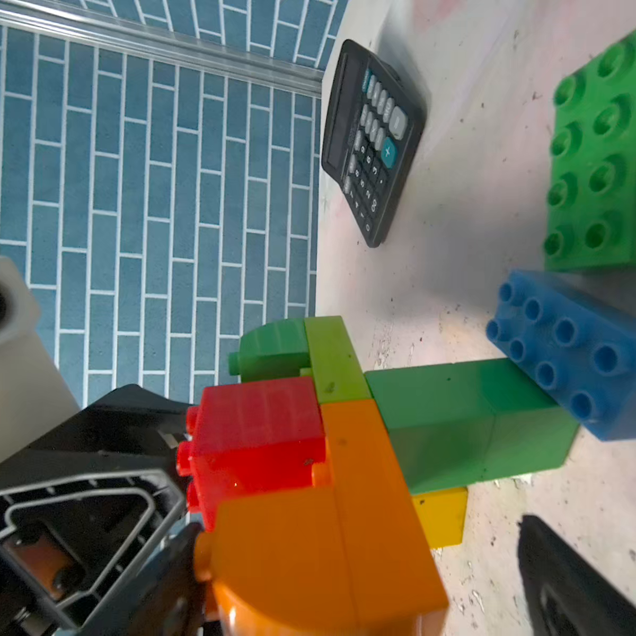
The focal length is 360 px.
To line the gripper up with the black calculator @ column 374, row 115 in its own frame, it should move 1.5 centimeters to the right and 10.4 centimeters up.
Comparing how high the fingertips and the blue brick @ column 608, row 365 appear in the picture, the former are lower.
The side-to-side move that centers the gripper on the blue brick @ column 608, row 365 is 7.5 centimeters to the right.
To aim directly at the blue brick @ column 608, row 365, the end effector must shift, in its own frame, up.
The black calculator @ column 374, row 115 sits 31.5 centimeters from the gripper's fingertips.
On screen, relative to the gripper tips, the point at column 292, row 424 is higher.
